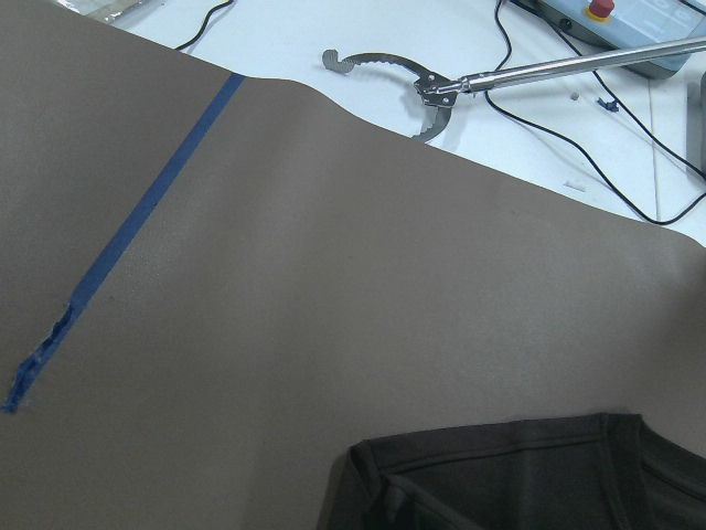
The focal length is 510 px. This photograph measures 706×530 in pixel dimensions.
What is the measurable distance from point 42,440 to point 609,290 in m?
0.33

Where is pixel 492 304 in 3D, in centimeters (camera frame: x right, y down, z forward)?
(8.3, 2.2, 30.8)

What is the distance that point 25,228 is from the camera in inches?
10.72

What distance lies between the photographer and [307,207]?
31.8 centimetres

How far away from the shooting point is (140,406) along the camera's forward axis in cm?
23.8

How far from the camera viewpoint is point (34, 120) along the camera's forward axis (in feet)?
1.02

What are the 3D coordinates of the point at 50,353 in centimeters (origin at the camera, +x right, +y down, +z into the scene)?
(-14.3, 4.1, 24.2)

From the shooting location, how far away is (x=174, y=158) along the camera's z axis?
12.45 inches

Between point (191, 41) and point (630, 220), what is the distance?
1.482 feet

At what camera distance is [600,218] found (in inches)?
14.37

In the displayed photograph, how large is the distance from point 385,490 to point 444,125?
1.241 feet

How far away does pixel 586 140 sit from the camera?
579mm

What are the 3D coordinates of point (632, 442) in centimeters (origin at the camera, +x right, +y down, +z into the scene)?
(15.1, 9.4, 27.7)

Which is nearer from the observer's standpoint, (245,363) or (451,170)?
(245,363)

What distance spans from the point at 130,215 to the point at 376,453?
0.19m

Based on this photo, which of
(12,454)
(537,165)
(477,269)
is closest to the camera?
(12,454)

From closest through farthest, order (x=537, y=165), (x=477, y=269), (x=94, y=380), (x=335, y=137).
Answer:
(x=94, y=380) < (x=477, y=269) < (x=335, y=137) < (x=537, y=165)

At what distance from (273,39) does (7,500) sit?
0.50 m

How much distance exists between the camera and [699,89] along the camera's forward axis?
2.253 ft

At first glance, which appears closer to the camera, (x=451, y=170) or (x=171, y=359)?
(x=171, y=359)

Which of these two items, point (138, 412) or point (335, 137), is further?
point (335, 137)

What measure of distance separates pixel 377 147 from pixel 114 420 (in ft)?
0.77

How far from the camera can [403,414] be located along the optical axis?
0.26m
